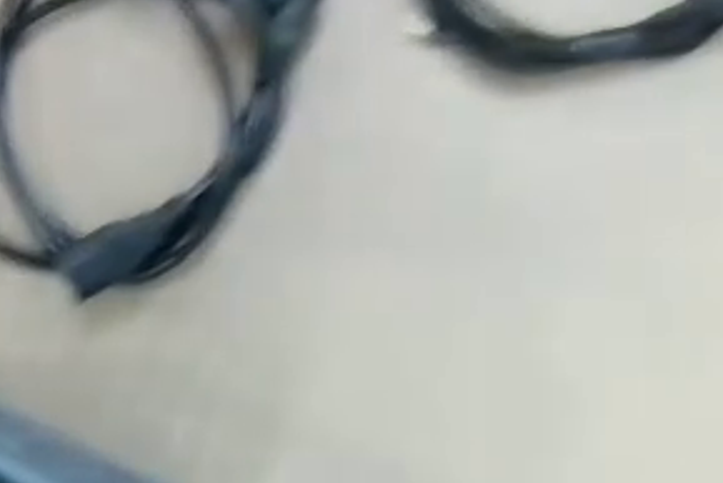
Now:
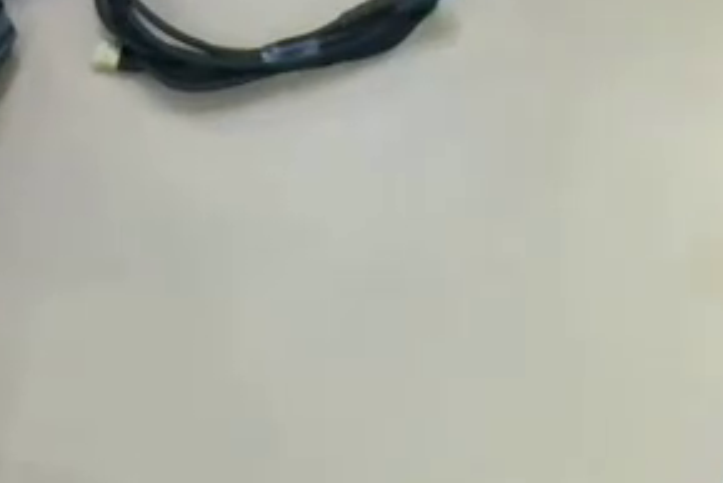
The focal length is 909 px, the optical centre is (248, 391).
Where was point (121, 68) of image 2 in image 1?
[434, 40]
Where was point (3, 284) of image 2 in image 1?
[308, 248]
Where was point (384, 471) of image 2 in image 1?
[669, 467]
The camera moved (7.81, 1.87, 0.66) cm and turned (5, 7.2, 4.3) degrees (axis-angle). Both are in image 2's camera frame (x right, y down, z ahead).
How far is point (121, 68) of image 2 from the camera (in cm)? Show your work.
In image 1: (434, 40)
Lens distortion: too large to triangulate
Depth by eye ≈ 38.0 cm
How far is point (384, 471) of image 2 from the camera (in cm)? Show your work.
In image 1: (669, 467)
Lens distortion: too large to triangulate
Depth by eye ≈ 35.3 cm
